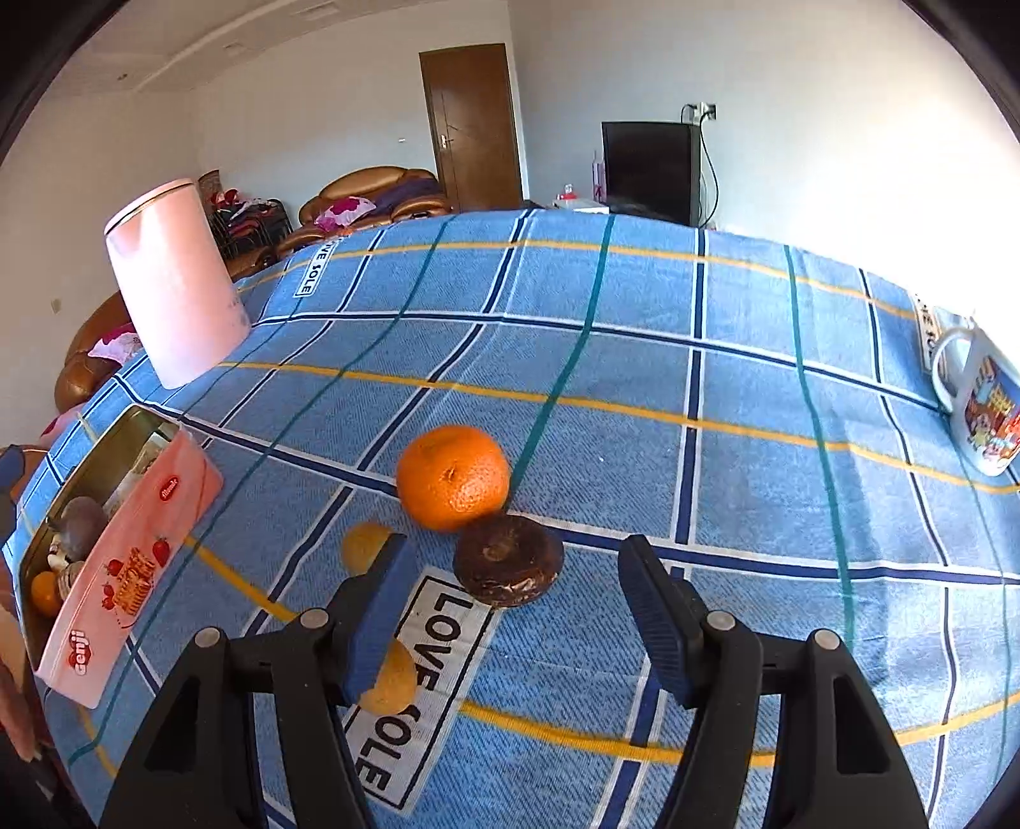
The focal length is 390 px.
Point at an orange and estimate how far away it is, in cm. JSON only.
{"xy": [454, 477], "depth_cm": 14.3}
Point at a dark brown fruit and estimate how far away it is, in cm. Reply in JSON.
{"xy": [508, 569], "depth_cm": 12.5}
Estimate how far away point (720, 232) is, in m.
0.26
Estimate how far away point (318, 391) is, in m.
0.25
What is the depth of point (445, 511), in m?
0.14
